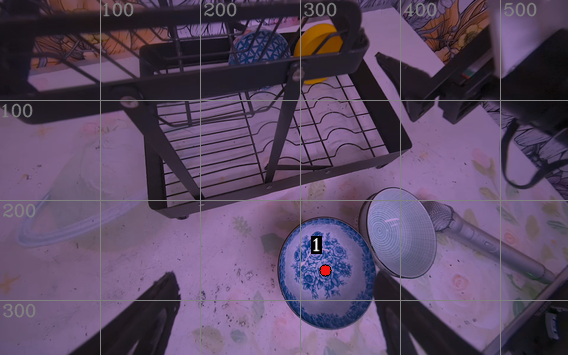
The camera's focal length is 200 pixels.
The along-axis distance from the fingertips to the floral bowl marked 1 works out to 0.133 m.
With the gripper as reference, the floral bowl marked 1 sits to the right.
